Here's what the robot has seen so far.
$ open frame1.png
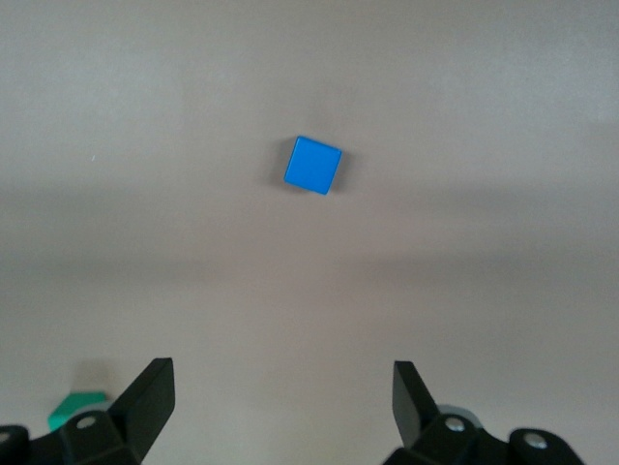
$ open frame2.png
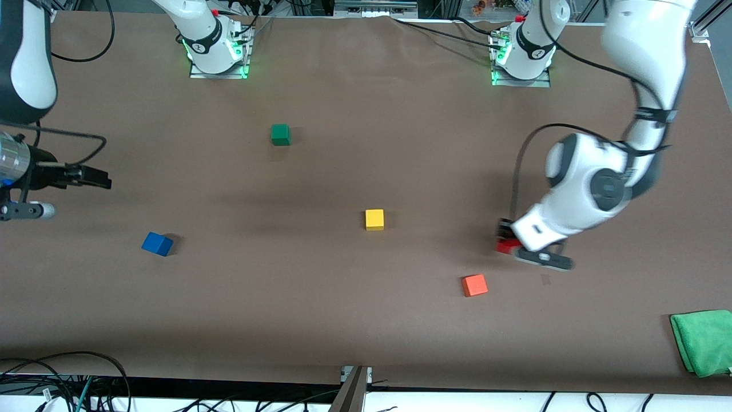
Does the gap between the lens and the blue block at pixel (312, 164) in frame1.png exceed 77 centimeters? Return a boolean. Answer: false
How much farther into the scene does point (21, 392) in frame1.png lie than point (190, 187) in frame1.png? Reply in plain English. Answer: Roughly 8.4 centimeters farther from the camera.
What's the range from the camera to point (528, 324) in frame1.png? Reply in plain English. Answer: Its depth is about 50.6 centimeters.
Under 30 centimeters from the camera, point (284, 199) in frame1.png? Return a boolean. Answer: false
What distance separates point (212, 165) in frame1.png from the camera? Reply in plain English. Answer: Point (212, 165) in frame1.png sits about 44.1 centimeters away.
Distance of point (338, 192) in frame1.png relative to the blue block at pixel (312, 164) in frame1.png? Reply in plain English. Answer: About 7.0 centimeters apart.
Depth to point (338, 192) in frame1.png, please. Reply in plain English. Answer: Its depth is about 45.2 centimeters.
